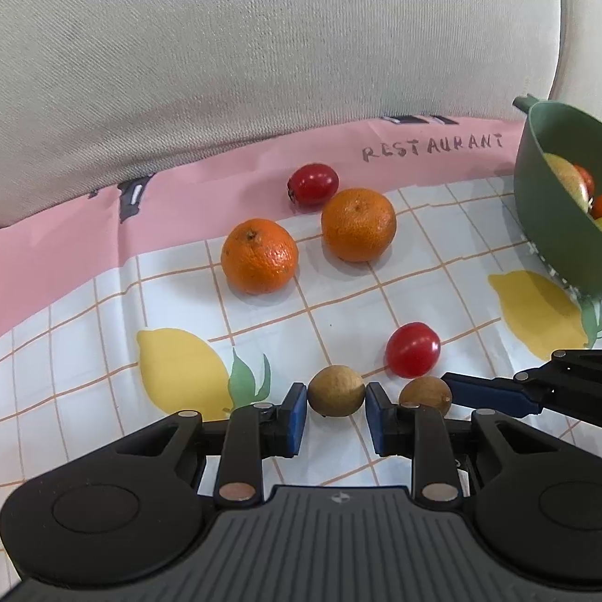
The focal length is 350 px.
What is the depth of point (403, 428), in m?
0.10
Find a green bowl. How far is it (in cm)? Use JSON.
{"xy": [569, 259], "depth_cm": 20.9}
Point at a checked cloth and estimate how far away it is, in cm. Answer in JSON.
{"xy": [106, 333], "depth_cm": 18.1}
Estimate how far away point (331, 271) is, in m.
0.22
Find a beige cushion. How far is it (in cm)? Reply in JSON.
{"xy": [245, 83], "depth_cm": 24.6}
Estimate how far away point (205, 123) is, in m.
0.26
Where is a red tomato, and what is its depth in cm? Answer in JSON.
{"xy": [414, 349], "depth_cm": 18.4}
